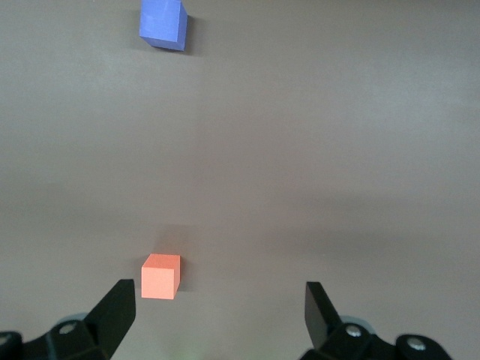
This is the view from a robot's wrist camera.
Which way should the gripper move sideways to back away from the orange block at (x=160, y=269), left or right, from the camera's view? right
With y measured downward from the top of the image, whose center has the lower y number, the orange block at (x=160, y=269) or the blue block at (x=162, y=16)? the blue block
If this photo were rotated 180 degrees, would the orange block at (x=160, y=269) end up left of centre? no
